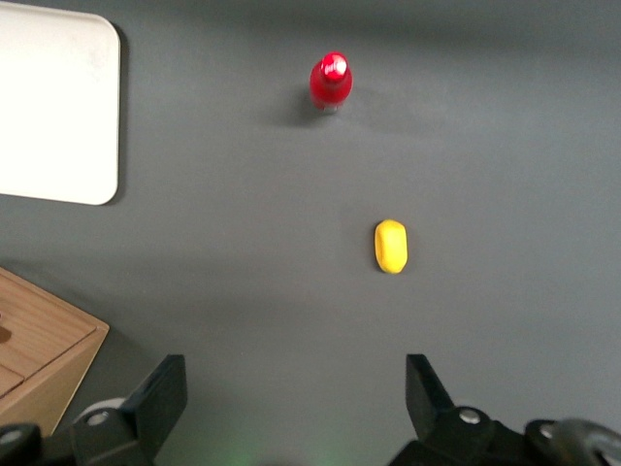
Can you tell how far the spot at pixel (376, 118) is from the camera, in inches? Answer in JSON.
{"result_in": 21.9}

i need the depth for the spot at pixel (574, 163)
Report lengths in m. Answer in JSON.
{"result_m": 0.571}

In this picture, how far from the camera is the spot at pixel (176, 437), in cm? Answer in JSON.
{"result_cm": 65.5}

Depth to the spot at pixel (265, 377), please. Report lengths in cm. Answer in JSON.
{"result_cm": 63.4}

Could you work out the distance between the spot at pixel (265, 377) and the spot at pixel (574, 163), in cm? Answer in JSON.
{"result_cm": 60.3}

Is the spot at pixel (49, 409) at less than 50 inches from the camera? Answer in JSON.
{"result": true}

